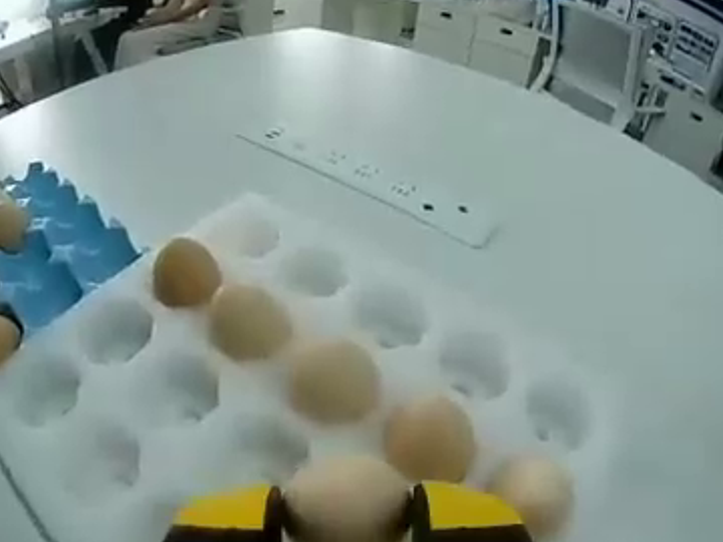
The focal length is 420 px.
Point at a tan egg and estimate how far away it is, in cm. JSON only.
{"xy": [187, 274], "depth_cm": 21.6}
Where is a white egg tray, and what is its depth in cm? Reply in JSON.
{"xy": [115, 416], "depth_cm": 16.7}
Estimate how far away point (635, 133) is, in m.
1.500
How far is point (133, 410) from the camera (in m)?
0.171
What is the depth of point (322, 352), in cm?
18.3
